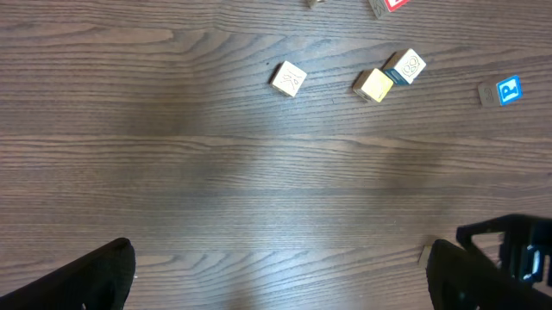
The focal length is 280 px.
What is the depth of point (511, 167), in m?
0.409
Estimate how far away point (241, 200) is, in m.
0.368
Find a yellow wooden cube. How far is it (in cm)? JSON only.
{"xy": [373, 86], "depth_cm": 32.7}
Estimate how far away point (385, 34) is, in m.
0.347
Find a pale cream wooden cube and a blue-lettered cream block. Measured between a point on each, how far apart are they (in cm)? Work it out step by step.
Pale cream wooden cube: pixel (290, 77), depth ≈ 31.4 cm
Blue-lettered cream block: pixel (405, 65), depth ≈ 32.7 cm
Offset in the image plane ≈ 13.7 cm
Depth offset = 32.7 - 31.4 = 1.3 cm
Total distance = √(offset in the image plane² + depth offset²) = √(13.7² + 1.3²) = 13.8 cm
